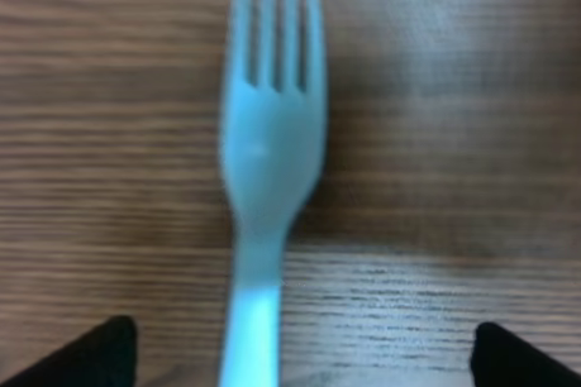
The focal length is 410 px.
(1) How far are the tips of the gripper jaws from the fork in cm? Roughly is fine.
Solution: 6
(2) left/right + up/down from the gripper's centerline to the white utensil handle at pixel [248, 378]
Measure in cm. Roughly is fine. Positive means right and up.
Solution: (-2, -3)
